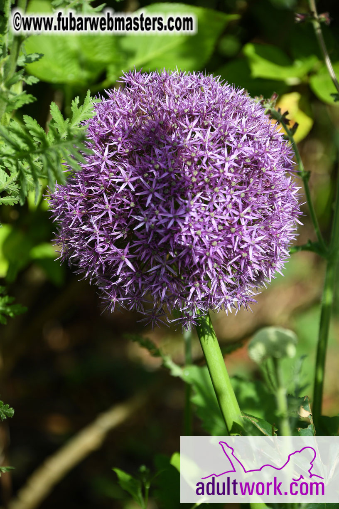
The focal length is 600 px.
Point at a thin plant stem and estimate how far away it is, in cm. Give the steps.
Location: (304, 178)
Edge pixels: (273, 108), (326, 251)
Size in the image = sqrt((326 - 273)^2 + (251 - 108)^2) = 153 px
Physical size ≈ 7.5 cm
Distance from the camera = focal length * physical size / size in the image = 600 * 7.5 / 153 = 29.4 cm
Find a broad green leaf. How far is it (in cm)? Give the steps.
Location: (177, 41)
Edge pixels: (128, 56), (238, 17)
Size in the image = sqrt((238 - 128)^2 + (56 - 17)^2) = 117 px
Physical size ≈ 7.2 cm
Distance from the camera = focal length * physical size / size in the image = 600 * 7.2 / 117 = 36.9 cm
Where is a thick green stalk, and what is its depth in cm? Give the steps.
Location: (220, 376)
Edge pixels: (202, 316), (236, 433)
Size in the image = sqrt((236 - 202)^2 + (433 - 316)^2) = 122 px
Physical size ≈ 5.2 cm
Distance from the camera = focal length * physical size / size in the image = 600 * 5.2 / 122 = 25.6 cm
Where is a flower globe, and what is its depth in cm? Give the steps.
Location: (178, 198)
Edge pixels: (152, 322), (205, 76)
Size in the image = sqrt((205 - 152)^2 + (322 - 76)^2) = 252 px
Physical size ≈ 10.6 cm
Distance from the camera = focal length * physical size / size in the image = 600 * 10.6 / 252 = 25.2 cm
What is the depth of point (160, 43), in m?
0.377
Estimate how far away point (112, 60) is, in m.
0.374
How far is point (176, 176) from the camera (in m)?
0.250
